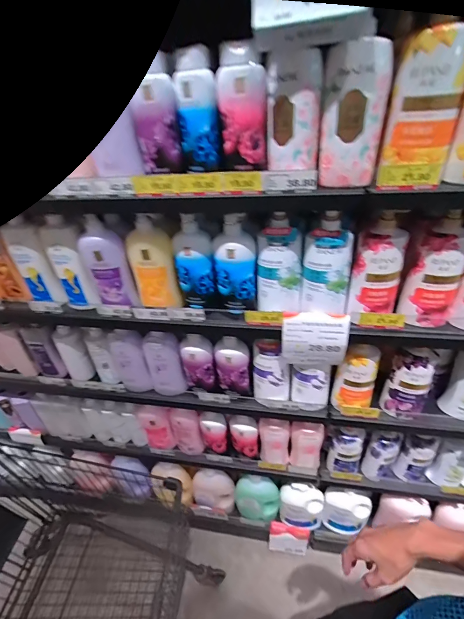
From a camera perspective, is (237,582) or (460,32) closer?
(460,32)

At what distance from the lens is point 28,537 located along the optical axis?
99.0cm

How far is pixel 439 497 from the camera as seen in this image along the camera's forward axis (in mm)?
1007

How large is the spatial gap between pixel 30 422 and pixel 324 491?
114.9 centimetres

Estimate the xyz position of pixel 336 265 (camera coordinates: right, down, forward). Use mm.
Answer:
(212, -89, 646)

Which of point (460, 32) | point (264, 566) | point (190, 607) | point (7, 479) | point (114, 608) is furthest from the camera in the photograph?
point (7, 479)

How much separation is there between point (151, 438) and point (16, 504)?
16.94 inches

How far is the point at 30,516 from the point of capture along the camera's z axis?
3.293 feet

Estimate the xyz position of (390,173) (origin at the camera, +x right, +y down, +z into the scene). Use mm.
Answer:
(262, -223, 528)

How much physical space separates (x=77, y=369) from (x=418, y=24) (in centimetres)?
116.9

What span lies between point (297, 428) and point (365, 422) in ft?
0.699

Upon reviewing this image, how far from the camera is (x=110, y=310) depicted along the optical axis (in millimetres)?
815

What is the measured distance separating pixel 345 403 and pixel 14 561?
1.068m

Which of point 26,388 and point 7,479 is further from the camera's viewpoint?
point 7,479

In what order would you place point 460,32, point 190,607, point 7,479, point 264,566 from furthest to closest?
point 7,479 → point 264,566 → point 190,607 → point 460,32

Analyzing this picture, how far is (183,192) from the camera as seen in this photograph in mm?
613

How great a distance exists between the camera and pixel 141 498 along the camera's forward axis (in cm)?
132.9

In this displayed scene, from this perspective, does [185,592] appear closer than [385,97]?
No

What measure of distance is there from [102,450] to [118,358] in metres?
0.553

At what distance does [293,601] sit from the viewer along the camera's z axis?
1182mm

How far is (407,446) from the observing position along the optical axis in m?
0.977

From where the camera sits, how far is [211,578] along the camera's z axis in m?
1.175

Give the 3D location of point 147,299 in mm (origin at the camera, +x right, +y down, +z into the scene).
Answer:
(-215, -26, 816)
